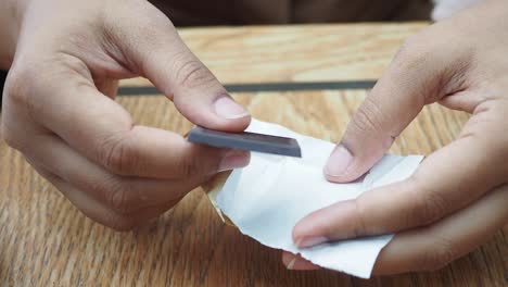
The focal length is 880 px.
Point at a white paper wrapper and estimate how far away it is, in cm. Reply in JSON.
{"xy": [301, 196], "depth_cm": 36.1}
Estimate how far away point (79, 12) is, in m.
0.376
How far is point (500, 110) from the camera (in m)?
0.355
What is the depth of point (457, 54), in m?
0.368
